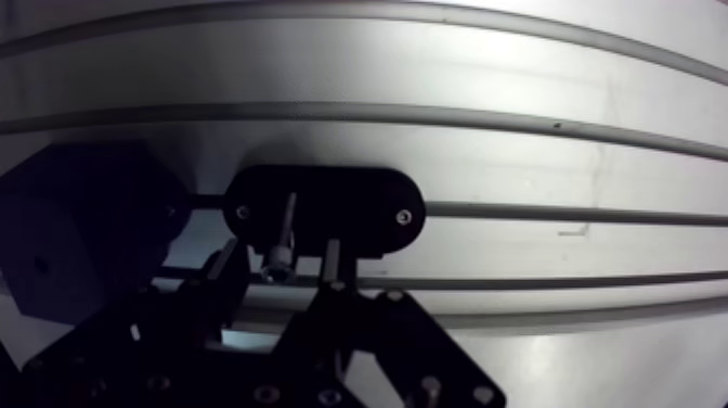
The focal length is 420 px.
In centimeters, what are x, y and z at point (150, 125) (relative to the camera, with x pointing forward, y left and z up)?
(19.6, 11.1, 4.7)

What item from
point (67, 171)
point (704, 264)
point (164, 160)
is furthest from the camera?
point (704, 264)

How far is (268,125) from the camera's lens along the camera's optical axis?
0.20 meters

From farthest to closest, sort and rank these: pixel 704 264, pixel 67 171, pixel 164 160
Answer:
pixel 704 264, pixel 164 160, pixel 67 171

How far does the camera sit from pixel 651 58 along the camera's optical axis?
0.18 m

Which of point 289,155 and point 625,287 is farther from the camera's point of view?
point 625,287

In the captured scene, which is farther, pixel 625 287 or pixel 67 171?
pixel 625 287

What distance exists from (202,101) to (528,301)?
0.23 metres

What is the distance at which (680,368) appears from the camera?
0.909ft

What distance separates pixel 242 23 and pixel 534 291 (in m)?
0.23

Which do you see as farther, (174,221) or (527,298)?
(527,298)

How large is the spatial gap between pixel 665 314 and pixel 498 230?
17.5 centimetres

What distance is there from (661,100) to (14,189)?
340 mm

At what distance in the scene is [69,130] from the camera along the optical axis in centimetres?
19.5

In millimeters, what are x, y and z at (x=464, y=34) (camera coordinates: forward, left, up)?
(175, -48, 84)

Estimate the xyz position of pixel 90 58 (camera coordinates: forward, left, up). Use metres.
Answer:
(0.175, 0.143, 0.084)

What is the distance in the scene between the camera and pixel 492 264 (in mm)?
234

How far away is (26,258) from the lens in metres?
0.15

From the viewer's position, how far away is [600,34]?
17.5 cm

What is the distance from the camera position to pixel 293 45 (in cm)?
17.8

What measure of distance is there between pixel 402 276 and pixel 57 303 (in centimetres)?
19.0

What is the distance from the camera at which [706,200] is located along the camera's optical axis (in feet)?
0.70

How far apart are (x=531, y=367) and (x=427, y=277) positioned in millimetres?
111
